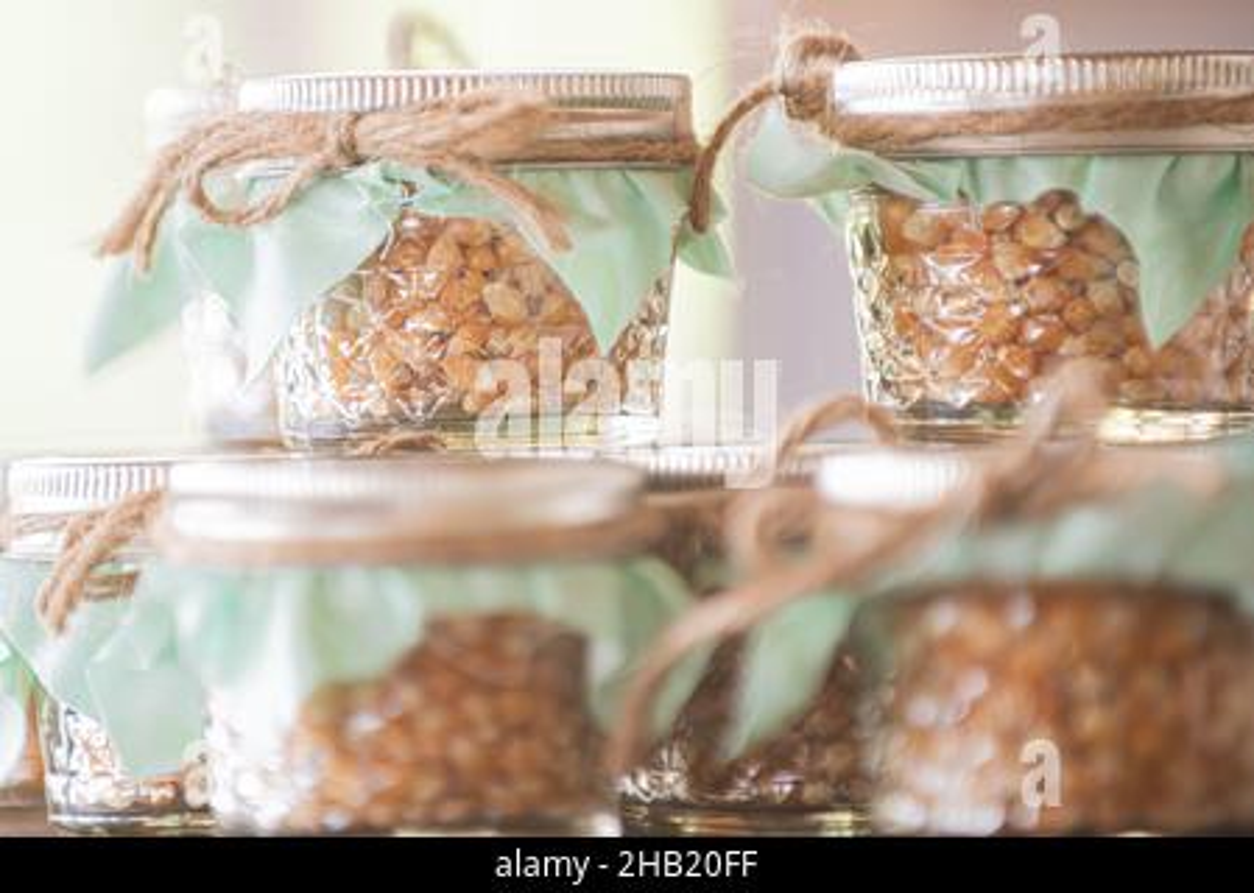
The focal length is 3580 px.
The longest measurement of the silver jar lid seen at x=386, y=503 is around 71 mm.
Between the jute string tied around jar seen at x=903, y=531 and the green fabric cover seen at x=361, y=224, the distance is 143 mm.
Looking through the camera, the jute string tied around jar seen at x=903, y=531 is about 532 mm away.
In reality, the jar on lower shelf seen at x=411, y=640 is 77 mm wide.
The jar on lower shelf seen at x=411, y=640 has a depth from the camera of 538 mm.
